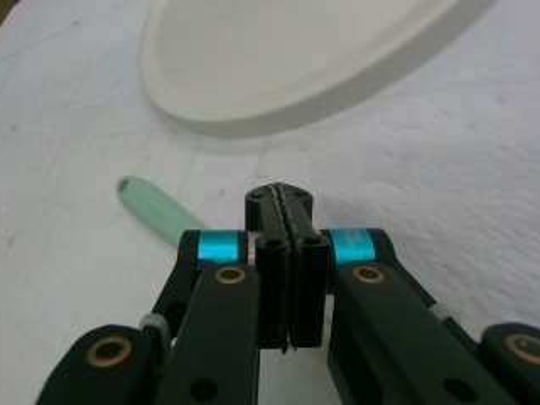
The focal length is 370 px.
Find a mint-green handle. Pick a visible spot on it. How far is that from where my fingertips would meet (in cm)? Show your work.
Where the fingertips would meet: pixel (267, 223), depth ≈ 11.2 cm
Mint-green handle: pixel (147, 201), depth ≈ 16.9 cm
Forward = object depth − fingertip depth = 16.9 − 11.2 = 5.7 cm
Right of the fingertips ≈ -5.1 cm
Down from the fingertips ≈ -0.7 cm
Total distance = √(forward² + right² + down²) = √(5.7² + (-5.1)² + (-0.7)²) = 7.7 cm
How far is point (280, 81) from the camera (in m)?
0.140
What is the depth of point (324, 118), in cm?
13.6
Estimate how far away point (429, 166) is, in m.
0.107
